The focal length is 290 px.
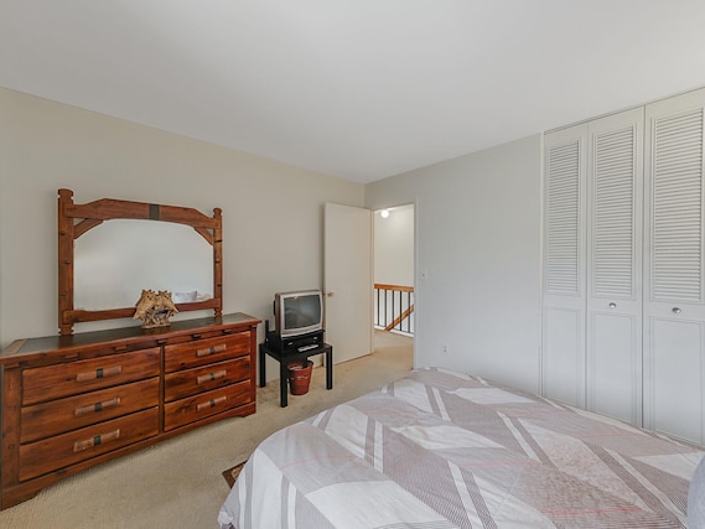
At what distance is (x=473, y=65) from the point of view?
1.68 m

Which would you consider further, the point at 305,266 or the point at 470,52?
the point at 305,266

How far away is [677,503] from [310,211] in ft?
11.2

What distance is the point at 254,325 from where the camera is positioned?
252 centimetres

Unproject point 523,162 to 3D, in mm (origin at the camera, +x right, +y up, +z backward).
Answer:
(1571, 931, -2673)

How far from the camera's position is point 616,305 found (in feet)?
7.33

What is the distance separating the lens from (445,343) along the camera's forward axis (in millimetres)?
3247

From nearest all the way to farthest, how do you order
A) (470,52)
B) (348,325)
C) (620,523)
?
1. (620,523)
2. (470,52)
3. (348,325)

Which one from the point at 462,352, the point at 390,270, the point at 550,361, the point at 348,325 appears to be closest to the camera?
the point at 550,361

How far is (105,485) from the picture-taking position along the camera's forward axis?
1721 millimetres

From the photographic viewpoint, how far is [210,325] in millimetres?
2340

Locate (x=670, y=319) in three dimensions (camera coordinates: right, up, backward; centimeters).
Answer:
(222, -38, -203)

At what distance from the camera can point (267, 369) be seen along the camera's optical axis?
10.7 ft

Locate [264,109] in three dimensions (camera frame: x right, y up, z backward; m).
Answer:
(-0.65, 1.15, -2.16)

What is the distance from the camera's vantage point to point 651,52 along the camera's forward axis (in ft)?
5.17

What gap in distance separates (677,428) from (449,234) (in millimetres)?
2231

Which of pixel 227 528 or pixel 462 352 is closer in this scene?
pixel 227 528

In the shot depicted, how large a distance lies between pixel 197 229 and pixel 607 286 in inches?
136

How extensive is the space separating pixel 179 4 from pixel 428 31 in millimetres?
1142

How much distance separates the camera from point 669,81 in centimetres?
184

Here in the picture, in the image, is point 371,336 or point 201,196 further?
point 371,336

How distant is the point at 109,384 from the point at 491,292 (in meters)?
3.13

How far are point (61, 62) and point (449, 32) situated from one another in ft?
7.07
